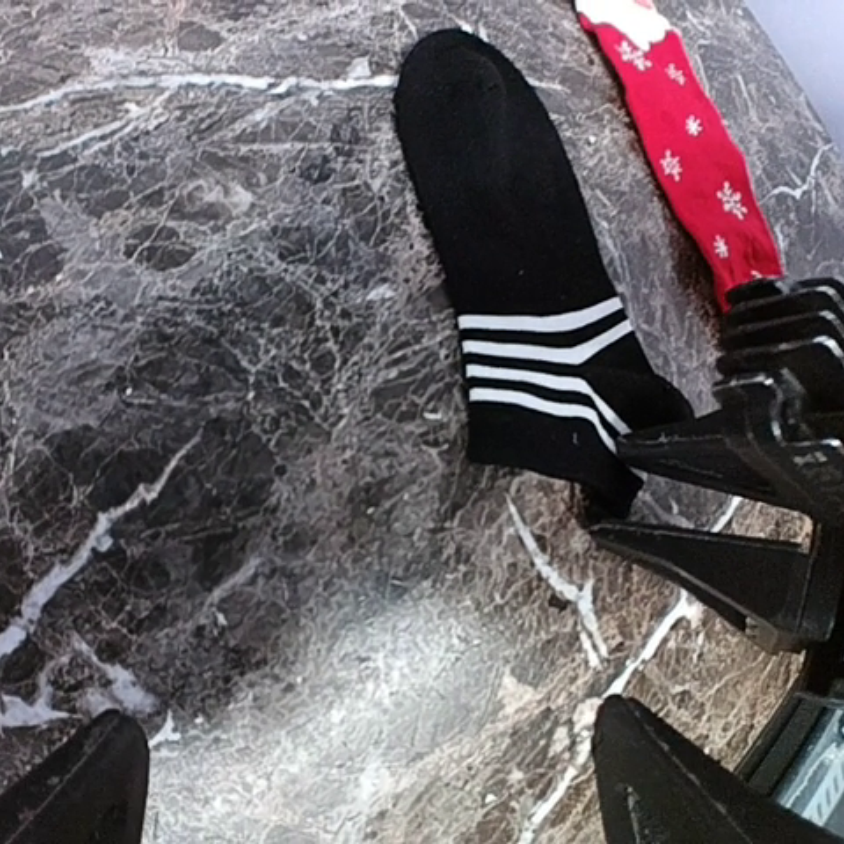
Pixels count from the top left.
Teleop question: on the wrist feed, do I drive up or down to aim at the black sock @ [561, 378]?
A) down B) up
Answer: B)
In the direction the gripper is pointing, how far off is the black sock @ [561, 378]?
A) 12 cm B) 18 cm
Answer: A)
Shift the hand to face the red sock @ [695, 157]: how much over and up or down?
A) 17 cm right and 11 cm up B) 17 cm left and 11 cm down C) 17 cm left and 11 cm up D) 17 cm right and 11 cm down
Answer: A)
What left-right shift would put the TCP in line with the black sock @ [561, 378]?
A) 7 cm left B) 7 cm right
Answer: B)
